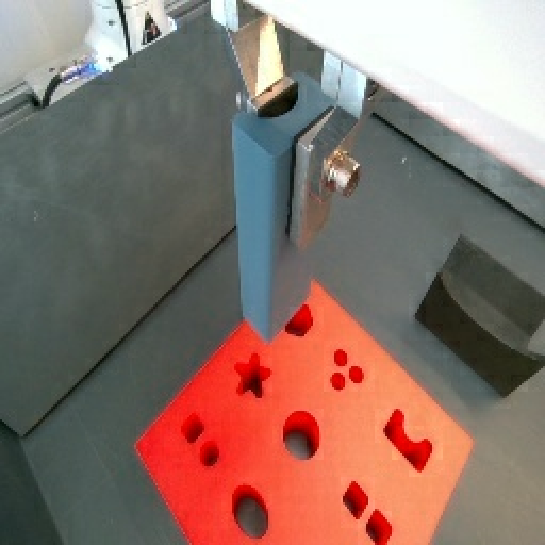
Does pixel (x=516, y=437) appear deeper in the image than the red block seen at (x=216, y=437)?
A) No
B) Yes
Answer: B) Yes
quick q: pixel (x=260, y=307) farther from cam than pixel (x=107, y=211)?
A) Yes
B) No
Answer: B) No
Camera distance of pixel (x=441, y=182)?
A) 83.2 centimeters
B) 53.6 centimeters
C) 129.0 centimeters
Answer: B) 53.6 centimeters
